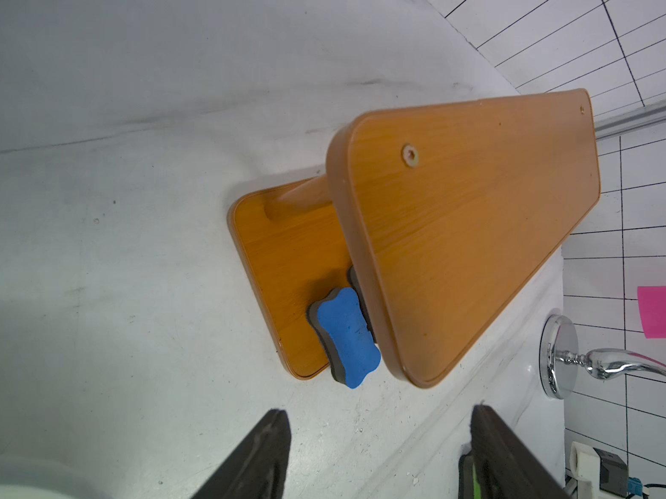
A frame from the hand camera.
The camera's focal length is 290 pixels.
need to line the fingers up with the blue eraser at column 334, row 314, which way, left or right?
left
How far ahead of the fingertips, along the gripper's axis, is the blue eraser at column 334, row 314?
~113 mm
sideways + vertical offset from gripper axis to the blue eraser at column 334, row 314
29 mm to the left; 47 mm down
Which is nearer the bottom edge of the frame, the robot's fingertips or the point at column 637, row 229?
the robot's fingertips
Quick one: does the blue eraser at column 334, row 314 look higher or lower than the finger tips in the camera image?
higher
